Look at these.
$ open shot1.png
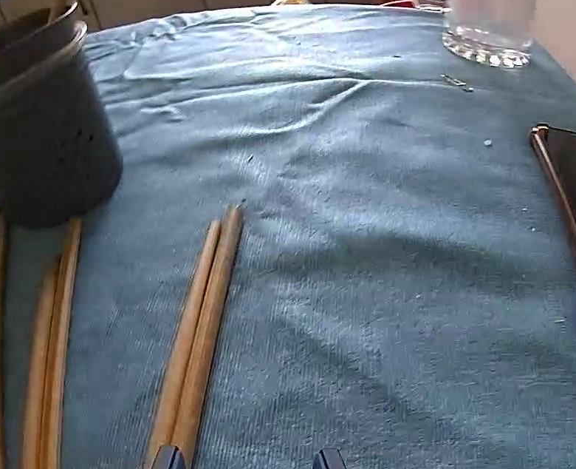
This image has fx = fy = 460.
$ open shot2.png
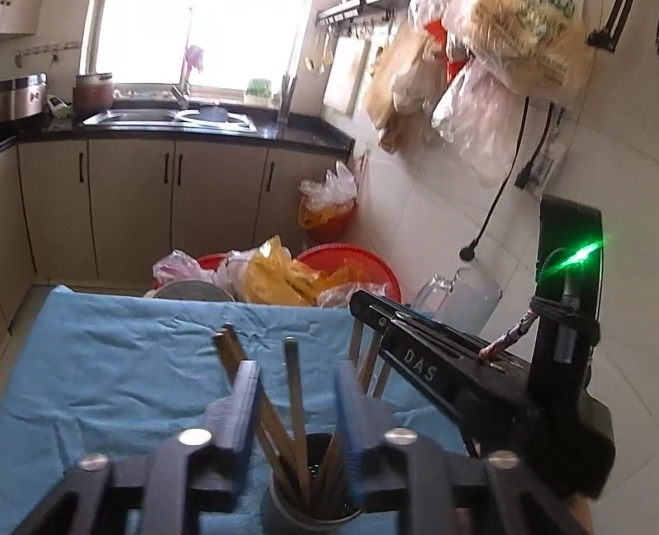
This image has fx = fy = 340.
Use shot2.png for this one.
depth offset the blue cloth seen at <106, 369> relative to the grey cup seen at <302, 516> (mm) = 143
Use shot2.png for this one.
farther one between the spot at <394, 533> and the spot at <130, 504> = spot at <394, 533>
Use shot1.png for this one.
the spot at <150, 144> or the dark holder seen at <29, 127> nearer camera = dark holder seen at <29, 127>
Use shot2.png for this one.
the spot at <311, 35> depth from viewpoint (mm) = 1480
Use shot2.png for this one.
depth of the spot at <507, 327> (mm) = 623
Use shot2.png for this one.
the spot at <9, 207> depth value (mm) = 919
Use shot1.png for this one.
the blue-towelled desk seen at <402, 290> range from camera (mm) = 174
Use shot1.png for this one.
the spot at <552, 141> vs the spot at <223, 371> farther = spot at <552, 141>
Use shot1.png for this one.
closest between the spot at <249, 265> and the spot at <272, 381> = spot at <272, 381>
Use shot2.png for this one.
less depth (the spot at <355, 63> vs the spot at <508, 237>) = spot at <508, 237>
